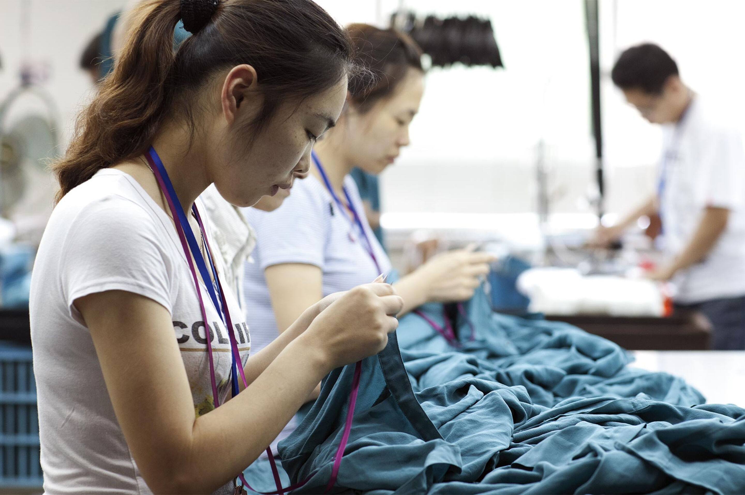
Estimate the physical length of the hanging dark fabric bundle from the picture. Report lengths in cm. roughly 26 cm
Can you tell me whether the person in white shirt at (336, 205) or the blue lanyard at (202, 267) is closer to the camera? the blue lanyard
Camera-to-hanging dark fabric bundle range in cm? roughly 249 cm
